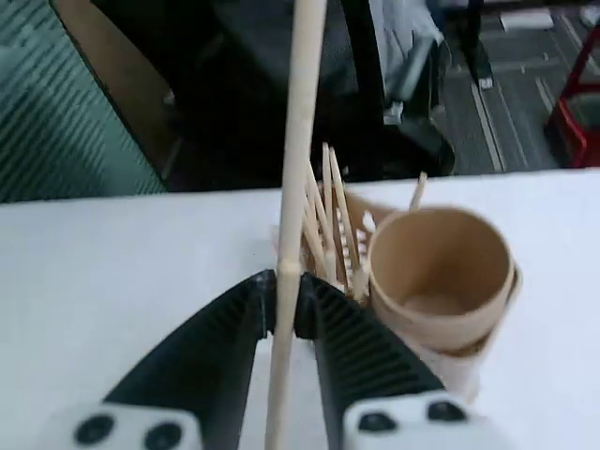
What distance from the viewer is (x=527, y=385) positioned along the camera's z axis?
0.345 m

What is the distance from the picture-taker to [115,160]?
3.592 feet

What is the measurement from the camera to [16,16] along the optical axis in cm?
81.9

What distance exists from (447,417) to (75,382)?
17.64 inches

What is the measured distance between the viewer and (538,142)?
1.513 metres

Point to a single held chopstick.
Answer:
[306, 112]

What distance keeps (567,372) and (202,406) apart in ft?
1.204

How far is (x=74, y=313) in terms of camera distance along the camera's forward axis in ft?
1.595

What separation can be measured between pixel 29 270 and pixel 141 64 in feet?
2.538

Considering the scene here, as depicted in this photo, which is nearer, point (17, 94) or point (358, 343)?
point (358, 343)

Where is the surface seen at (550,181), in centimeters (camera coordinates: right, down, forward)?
(27.8, -4.1, 46.4)

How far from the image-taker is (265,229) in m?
0.506

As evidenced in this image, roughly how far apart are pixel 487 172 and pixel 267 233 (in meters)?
1.204

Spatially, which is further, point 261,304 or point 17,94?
point 17,94

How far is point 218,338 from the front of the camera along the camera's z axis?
101mm

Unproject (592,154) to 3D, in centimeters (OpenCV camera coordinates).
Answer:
(90.0, -19.7, 128.5)

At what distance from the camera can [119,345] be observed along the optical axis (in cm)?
44.6

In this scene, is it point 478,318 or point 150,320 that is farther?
point 150,320
